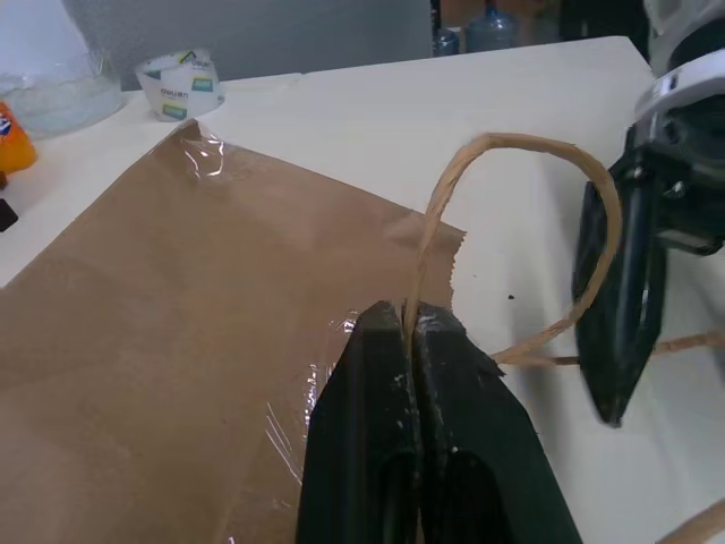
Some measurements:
estimated depth of pixel x=475, y=373: 0.069 m.
depth of pixel x=453, y=502: 0.060 m.
Distance (pixel x=453, y=502, pixel x=69, y=141): 0.637 m.
line length pixel x=664, y=104 to pixel x=403, y=365: 0.162 m.
pixel x=403, y=365 camera depth: 0.070 m.
